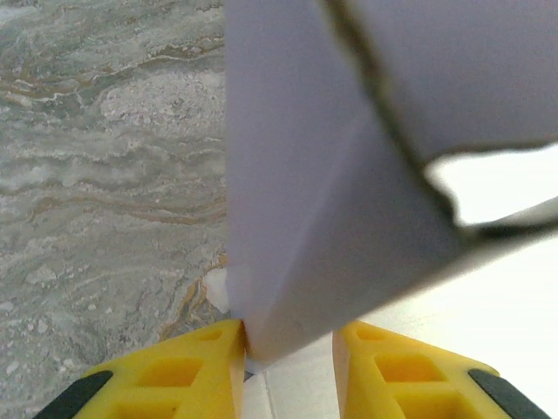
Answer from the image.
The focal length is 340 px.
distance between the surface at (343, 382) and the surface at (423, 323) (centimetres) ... 9.1
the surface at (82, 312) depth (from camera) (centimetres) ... 13.7
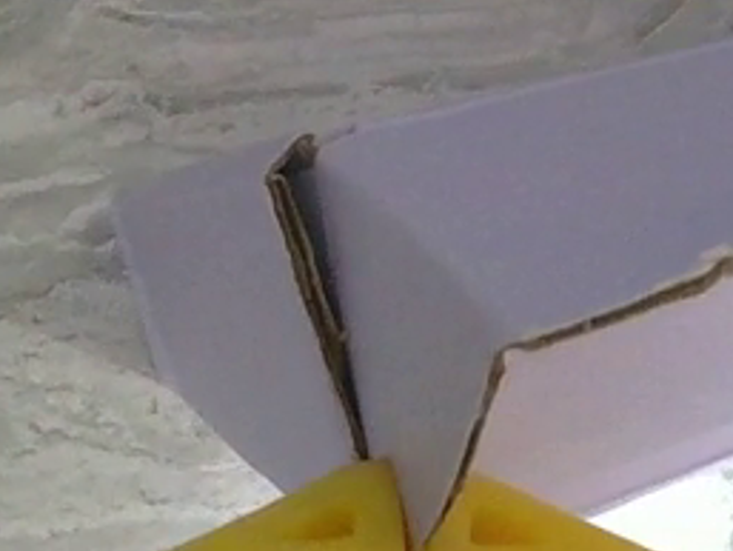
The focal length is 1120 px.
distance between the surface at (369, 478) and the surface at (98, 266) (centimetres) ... 15.1
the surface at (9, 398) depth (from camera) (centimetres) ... 22.5
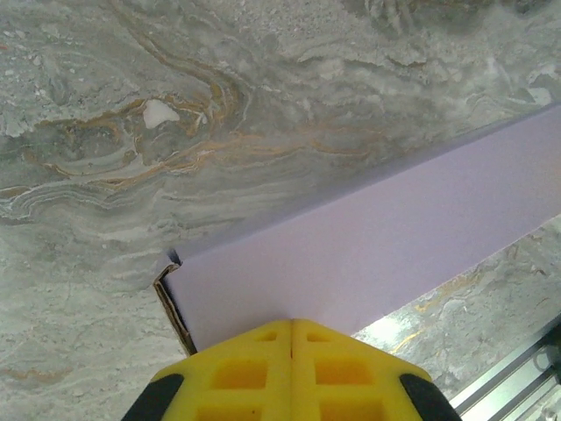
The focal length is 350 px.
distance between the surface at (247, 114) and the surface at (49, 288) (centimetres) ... 16.3
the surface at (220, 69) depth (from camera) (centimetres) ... 23.6
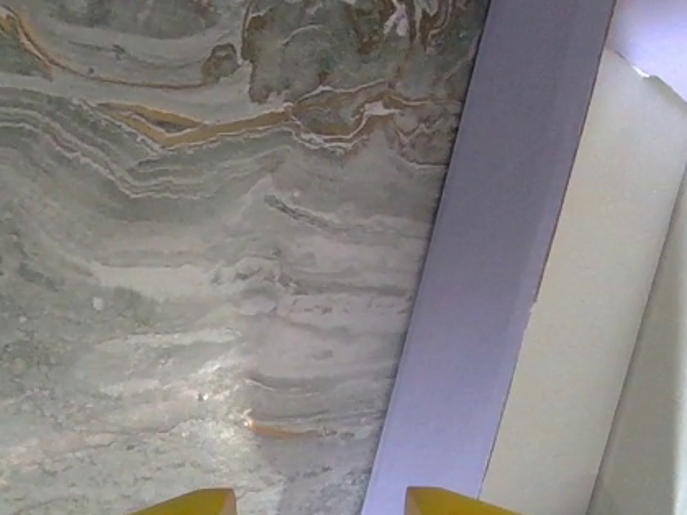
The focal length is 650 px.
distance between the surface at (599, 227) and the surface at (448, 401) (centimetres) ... 10.9
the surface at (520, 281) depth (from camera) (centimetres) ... 16.1
